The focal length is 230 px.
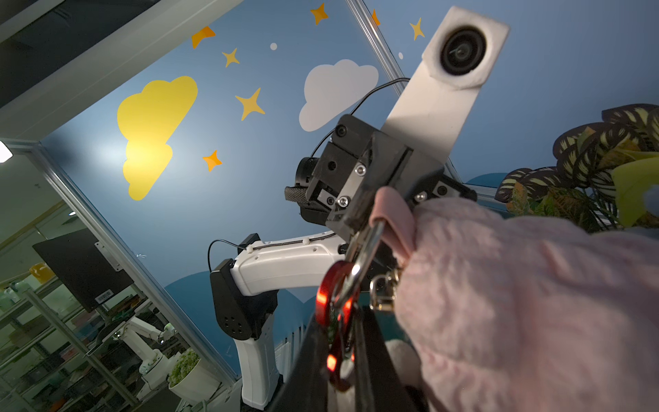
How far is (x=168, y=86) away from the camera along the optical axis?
0.736 metres

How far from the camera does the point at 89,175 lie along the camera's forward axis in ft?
2.399

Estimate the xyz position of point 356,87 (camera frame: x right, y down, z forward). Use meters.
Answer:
(0.094, -0.344, 0.809)

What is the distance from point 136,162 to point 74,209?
0.747 feet

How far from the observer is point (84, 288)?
707mm

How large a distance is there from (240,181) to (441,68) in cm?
74.8

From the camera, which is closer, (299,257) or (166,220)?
(299,257)

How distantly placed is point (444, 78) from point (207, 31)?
33.82 inches

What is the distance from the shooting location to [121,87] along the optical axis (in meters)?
0.720

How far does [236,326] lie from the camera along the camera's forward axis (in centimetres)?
36.6

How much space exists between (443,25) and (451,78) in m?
0.030

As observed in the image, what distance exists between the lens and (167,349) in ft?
4.071

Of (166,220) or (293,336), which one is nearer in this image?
(166,220)

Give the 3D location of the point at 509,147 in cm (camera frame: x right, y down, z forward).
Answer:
(44.9, -10.6, 57.7)

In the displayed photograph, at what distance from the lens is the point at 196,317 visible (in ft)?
2.675

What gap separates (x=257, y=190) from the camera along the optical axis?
799 mm
